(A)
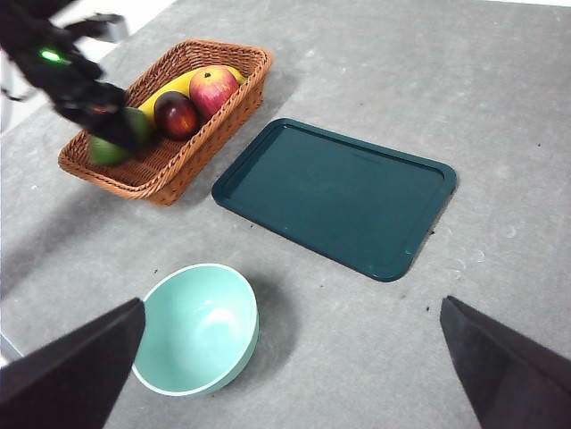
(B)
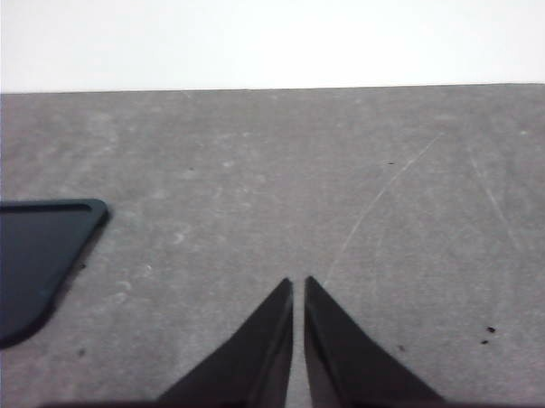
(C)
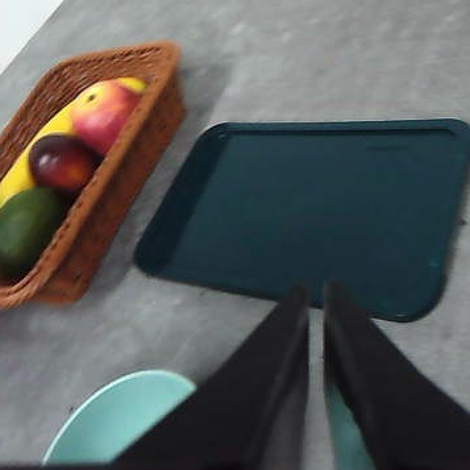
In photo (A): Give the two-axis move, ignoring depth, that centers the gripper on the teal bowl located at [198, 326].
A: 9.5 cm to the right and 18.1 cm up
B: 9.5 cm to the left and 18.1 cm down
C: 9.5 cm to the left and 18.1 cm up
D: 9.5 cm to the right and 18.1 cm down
B: 9.5 cm to the left and 18.1 cm down

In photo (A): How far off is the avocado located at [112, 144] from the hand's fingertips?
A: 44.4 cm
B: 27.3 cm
A: 44.4 cm

